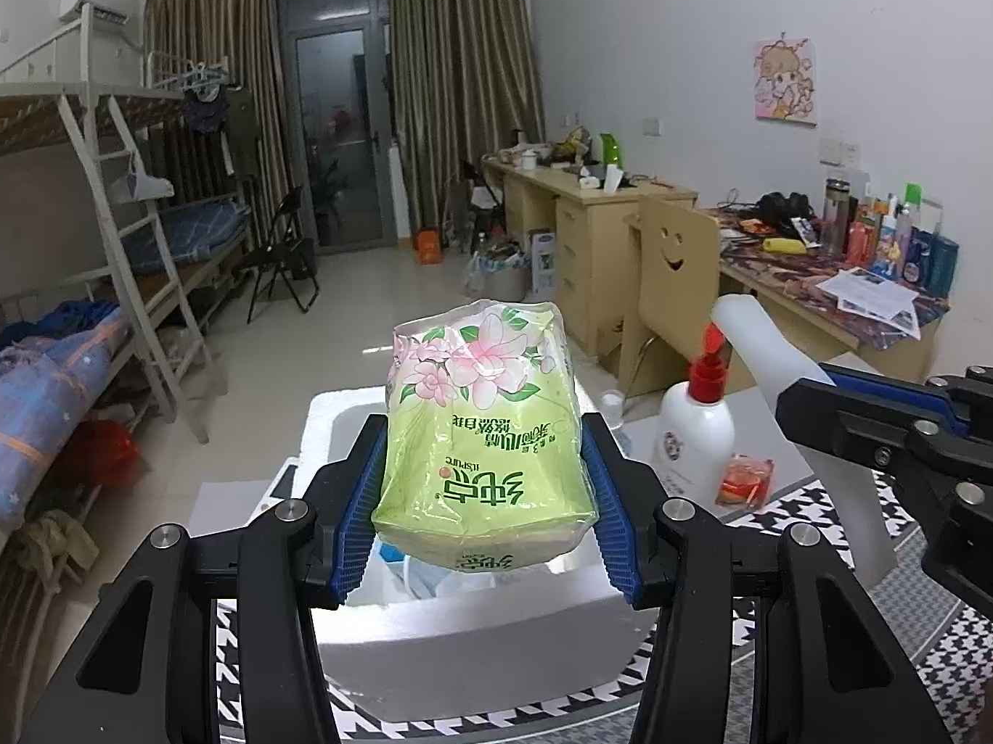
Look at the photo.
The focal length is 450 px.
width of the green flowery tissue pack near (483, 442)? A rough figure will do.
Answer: 5 centimeters
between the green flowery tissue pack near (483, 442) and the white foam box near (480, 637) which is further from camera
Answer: the white foam box
